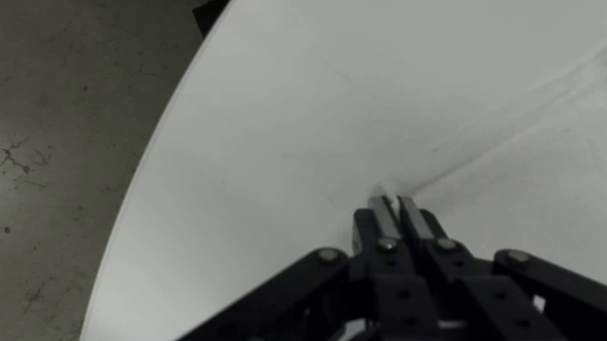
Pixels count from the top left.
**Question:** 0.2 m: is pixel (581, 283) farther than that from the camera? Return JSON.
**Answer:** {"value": false}

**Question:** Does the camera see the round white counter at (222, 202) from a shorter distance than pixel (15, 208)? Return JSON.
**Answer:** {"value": true}

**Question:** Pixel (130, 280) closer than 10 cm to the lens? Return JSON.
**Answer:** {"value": false}

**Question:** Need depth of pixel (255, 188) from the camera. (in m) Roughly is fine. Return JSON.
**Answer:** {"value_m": 0.18}

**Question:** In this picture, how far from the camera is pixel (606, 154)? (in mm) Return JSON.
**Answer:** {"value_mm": 168}

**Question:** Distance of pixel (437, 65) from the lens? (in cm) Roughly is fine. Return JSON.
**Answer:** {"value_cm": 17}

